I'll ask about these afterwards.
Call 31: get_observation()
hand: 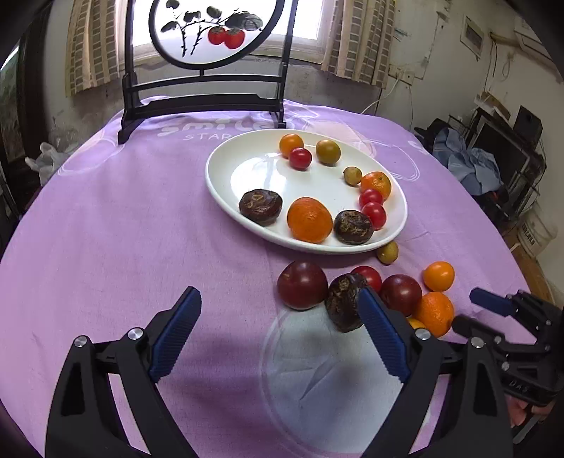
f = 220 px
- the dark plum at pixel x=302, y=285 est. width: 1.5in
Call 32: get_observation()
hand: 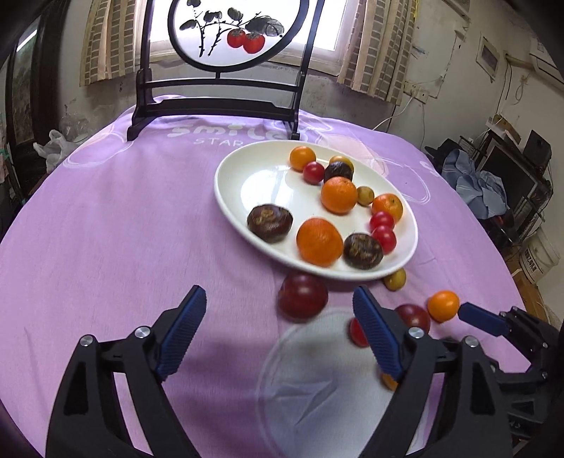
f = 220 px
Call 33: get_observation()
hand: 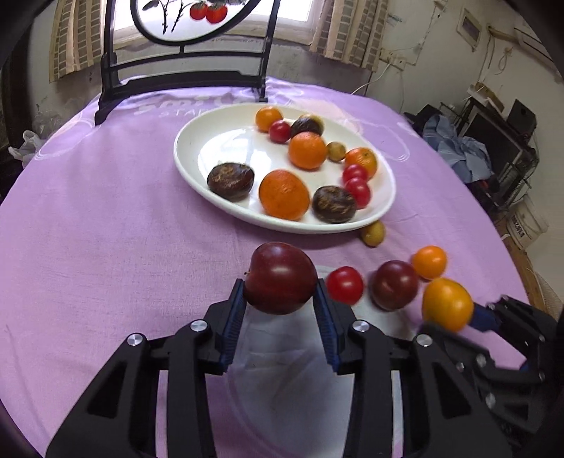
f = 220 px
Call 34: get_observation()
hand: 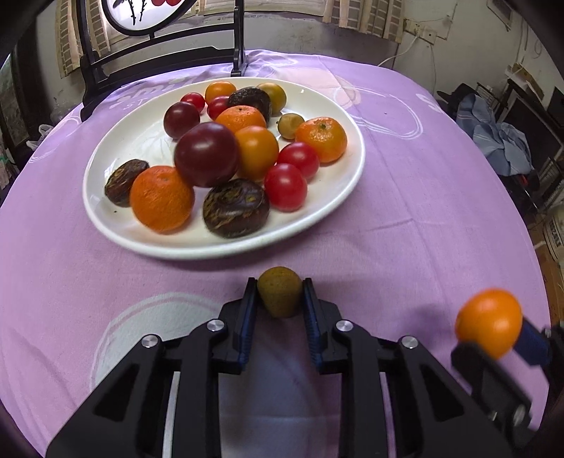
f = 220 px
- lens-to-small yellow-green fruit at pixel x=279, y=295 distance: 4.2in
